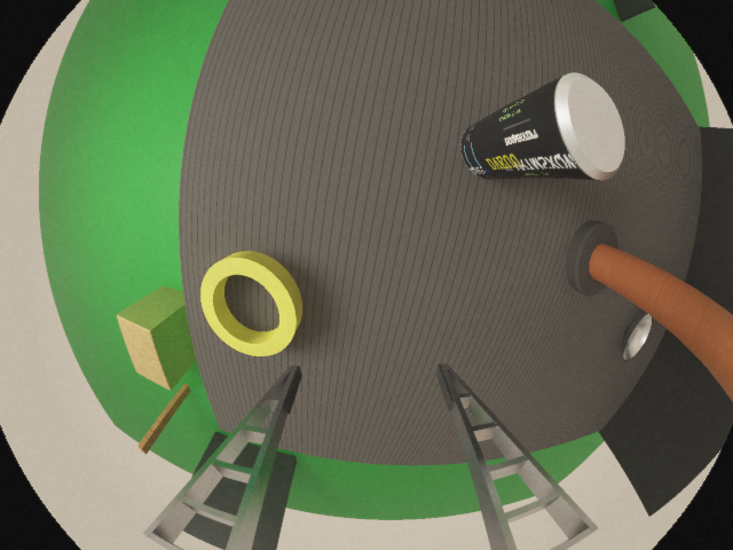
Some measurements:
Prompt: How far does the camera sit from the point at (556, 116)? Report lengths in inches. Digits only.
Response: 2.6

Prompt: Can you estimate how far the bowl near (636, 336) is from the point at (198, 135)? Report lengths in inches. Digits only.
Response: 28.5

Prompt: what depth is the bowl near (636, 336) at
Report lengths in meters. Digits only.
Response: 0.248

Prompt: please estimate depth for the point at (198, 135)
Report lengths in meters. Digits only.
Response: 0.181

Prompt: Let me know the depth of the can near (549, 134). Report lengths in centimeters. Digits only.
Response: 7.5

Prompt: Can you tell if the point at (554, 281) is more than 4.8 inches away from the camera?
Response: Yes.

